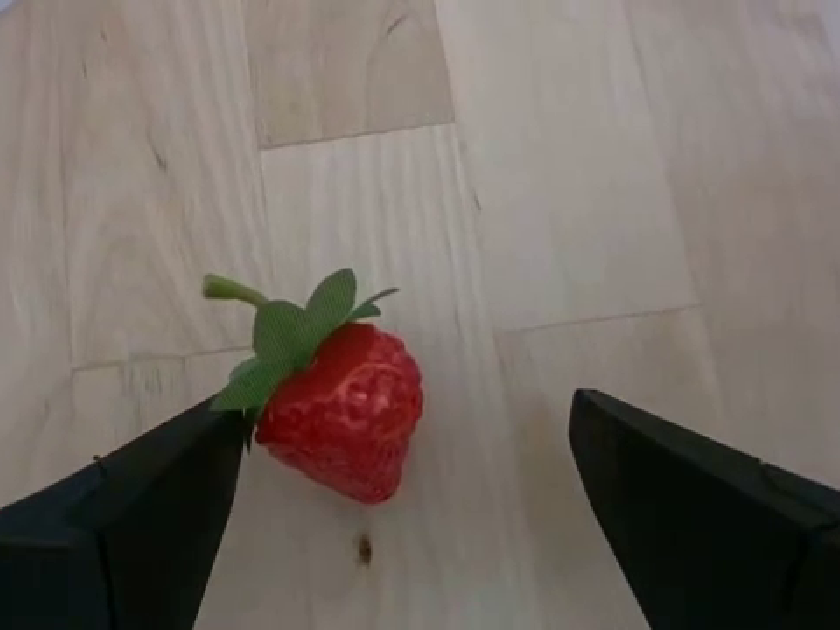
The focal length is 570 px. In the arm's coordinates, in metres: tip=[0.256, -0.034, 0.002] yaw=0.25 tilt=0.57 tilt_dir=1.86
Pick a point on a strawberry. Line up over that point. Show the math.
Strawberry: pixel (340, 406)
Where the gripper would land: (405, 413)
Offset right in the image ≈ -0.011 m
Offset up in the image ≈ 0.001 m
Image right, in the arm's axes = (cos(yaw), sin(yaw)) = (cos(0.25), sin(0.25)) = (0.969, 0.247)
Image up, in the arm's axes = (-sin(yaw), cos(yaw)) = (-0.247, 0.969)
Move = offset right × image right + offset up × image up = -0.011 × (0.969, 0.247) + 0.001 × (-0.247, 0.969) = (-0.011, -0.002) m
New position = tip + move = (0.256, -0.034) + (-0.011, -0.002) = (0.245, -0.036) m
Length of the move = √((-0.011)² + (-0.002)²) = 0.011 m
Lined up to begin with (within 0.02 m)? 0.011 < 0.02, so yes
